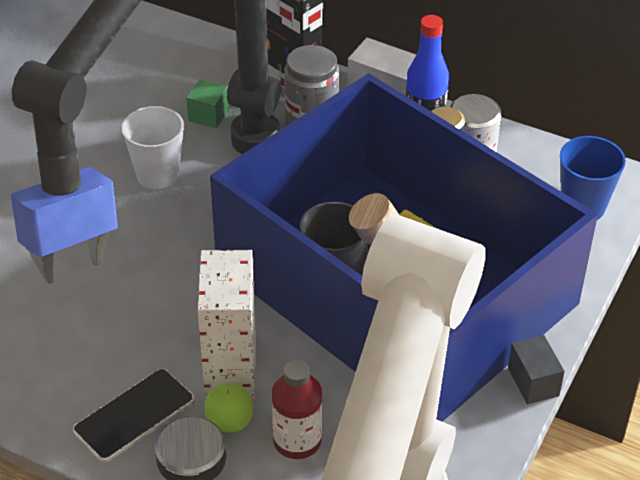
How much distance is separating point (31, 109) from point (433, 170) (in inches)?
24.67

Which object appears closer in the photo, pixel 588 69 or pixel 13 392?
pixel 13 392

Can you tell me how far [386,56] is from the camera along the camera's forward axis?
2.125 meters

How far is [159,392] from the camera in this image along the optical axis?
1756 mm

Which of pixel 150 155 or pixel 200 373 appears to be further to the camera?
pixel 150 155

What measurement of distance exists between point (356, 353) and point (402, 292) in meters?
0.422

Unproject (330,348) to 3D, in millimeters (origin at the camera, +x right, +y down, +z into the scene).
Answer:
(14, 141, 1807)

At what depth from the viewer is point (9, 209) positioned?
78.66 inches

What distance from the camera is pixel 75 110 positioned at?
5.097ft

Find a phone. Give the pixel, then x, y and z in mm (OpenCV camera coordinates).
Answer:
(133, 415), at (-233, 219, 1730)

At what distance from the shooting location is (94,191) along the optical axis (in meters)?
1.605

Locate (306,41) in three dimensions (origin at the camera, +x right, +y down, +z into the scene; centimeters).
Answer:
(-2.0, -30.0, 209.3)

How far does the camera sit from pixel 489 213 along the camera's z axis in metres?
1.899

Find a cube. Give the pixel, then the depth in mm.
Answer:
(207,103), 2094 mm

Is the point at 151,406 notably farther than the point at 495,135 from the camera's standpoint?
No

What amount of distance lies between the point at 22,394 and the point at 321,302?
39.8 cm

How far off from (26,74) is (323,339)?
0.532 m

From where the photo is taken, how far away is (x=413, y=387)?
1.306m

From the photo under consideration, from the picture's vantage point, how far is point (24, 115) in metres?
2.143
